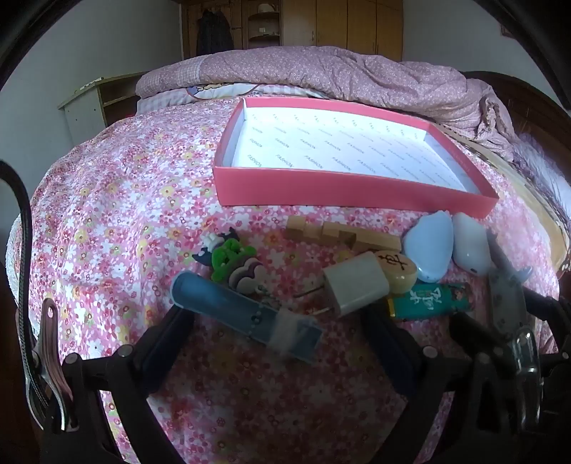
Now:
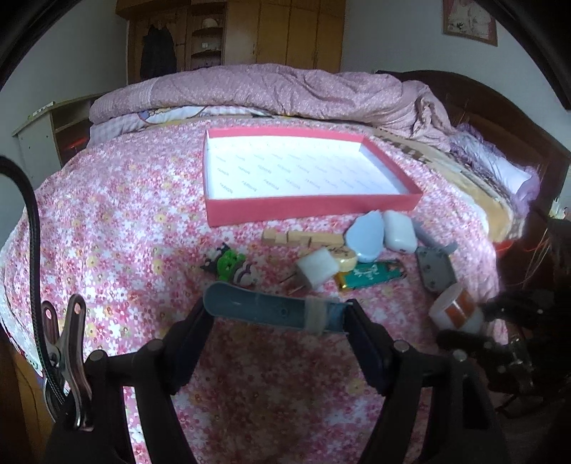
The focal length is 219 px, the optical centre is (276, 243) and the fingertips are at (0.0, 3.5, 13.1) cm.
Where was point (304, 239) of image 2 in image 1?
[345, 236]
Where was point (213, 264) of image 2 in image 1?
[208, 256]
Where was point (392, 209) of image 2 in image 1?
[464, 212]
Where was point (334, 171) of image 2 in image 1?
[394, 156]
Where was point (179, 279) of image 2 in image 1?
[156, 268]
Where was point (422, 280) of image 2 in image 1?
[490, 315]
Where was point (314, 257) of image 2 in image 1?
[353, 266]
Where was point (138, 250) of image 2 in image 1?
[133, 226]
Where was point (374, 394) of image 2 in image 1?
out of view
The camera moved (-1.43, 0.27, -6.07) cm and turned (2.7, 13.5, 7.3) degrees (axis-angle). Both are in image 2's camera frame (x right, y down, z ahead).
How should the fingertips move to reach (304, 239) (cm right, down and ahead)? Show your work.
In image 1: (345, 236)
Lens distortion: too large to triangulate
Depth by eye: about 20.1 cm
Right of the camera = (x - centre x) * depth / focal length = (304 - 276) * 20.1 / 219 = 2.6 cm
Down from the camera = (y - centre y) * depth / focal length = (239 - 243) * 20.1 / 219 = -0.4 cm
Offset = (right, down, depth) - fingertips = (2.6, -0.4, 20.1) - (0.0, 3.5, 13.1) = (2.6, -3.9, 7.0) cm
Between the fingers? no
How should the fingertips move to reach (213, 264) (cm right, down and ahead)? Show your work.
In image 1: (208, 256)
Lens distortion: small
Corrected for the turn = (208, 256) rotated by (-2.7, -13.5, -7.3) degrees = (149, 282)
Shift in x = 149 - 213 = -64 px
Pixels from centre = 149 - 276 = -127 px
Depth = (focal length * move right - pixels from centre * move ahead) / shift = (219 * (-1.43) - (-127) * (-6.07)) / (-64) = (-313.17 - 770.89) / (-64) = -1084.06 / (-64) = 16.9 cm
Right of the camera: about -5.0 cm
Down from the camera: about 1.7 cm
Offset = (right, down, depth) - fingertips = (-5.0, 1.7, 16.9) - (0.0, 3.5, 13.1) = (-5.0, -1.8, 3.8) cm
Between the fingers? no
